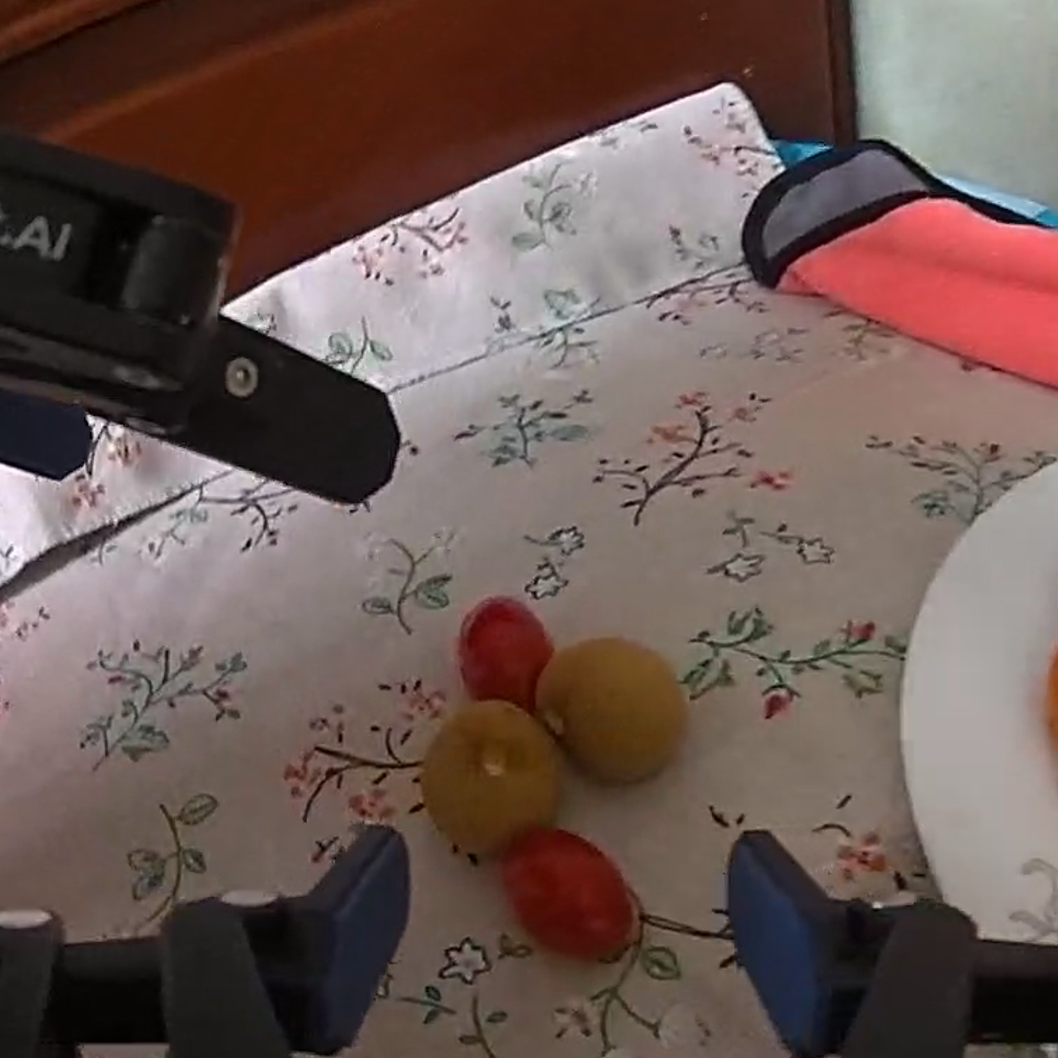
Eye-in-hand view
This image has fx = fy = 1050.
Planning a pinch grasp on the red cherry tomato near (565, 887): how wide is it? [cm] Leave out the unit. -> 2.0
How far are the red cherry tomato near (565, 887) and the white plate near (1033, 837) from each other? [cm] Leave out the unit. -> 8.5
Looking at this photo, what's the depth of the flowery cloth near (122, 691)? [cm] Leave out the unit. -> 25.4
